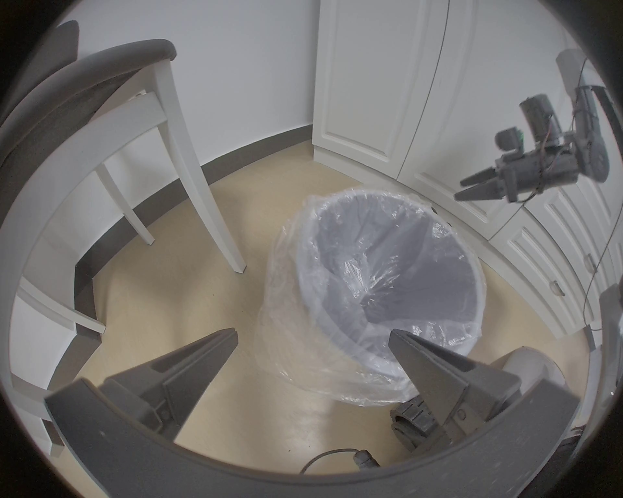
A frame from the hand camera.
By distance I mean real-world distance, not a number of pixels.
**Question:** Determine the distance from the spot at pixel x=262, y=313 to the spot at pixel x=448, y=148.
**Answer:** 66.9 centimetres

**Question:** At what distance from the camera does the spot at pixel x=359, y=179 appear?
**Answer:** 66.3 centimetres

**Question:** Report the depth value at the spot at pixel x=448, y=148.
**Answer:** 35.7 centimetres

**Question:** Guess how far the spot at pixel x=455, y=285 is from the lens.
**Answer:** 17.7 centimetres

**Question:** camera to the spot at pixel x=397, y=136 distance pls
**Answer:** 44.0 centimetres

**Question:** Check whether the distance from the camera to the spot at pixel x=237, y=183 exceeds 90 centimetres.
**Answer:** No

